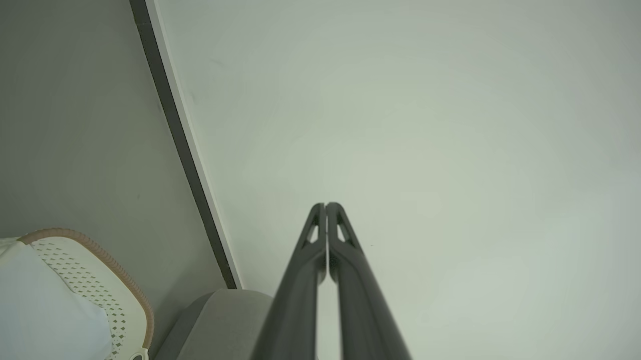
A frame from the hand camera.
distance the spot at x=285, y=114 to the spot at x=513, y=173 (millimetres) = 687
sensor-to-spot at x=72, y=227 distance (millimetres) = 432
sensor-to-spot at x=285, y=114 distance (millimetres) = 674
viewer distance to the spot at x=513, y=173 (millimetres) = 711
